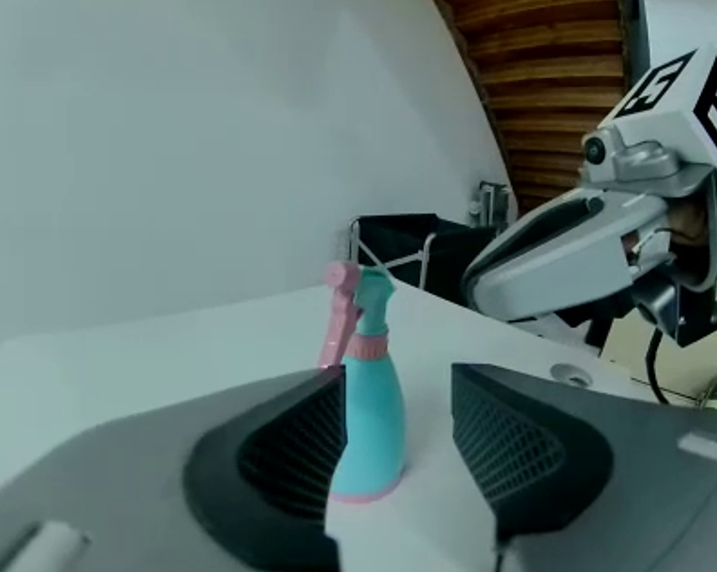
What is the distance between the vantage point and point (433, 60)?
4.583 ft

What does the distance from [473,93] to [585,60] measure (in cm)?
93.6

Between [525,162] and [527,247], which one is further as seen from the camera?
[525,162]

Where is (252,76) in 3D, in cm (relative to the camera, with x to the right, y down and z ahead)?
(-45.8, -81.1, 88.1)

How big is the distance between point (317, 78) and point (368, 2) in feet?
1.94

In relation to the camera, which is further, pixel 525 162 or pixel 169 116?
pixel 525 162

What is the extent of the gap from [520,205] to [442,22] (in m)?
2.43

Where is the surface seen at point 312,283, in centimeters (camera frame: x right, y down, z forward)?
(-24.0, -1.2, 143.9)

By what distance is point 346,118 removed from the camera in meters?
1.21

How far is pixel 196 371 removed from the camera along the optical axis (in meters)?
0.34

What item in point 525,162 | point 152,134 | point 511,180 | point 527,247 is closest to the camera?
point 527,247

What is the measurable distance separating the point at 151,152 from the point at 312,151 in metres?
0.67

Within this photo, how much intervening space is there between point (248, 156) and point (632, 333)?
2.17 m

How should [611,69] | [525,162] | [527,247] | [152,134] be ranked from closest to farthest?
1. [527,247]
2. [152,134]
3. [611,69]
4. [525,162]

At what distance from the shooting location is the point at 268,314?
0.49 meters

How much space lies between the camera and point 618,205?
0.10m

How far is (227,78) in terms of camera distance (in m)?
0.83

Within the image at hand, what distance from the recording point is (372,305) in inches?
6.32

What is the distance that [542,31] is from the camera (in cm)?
106.2

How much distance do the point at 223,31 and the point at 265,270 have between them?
1020mm

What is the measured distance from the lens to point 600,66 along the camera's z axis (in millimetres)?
1011

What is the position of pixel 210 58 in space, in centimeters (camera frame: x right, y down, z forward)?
(-59.2, -81.1, 76.0)
